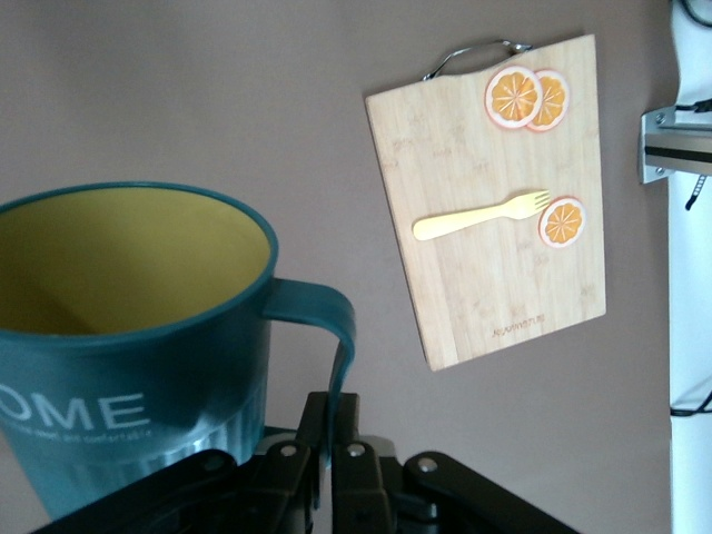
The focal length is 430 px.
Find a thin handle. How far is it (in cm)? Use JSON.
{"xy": [441, 225], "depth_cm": 46.4}
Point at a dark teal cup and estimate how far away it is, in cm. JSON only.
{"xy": [141, 295], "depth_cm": 15.5}
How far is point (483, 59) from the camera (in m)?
0.426
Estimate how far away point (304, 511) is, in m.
0.115
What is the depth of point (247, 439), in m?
0.132
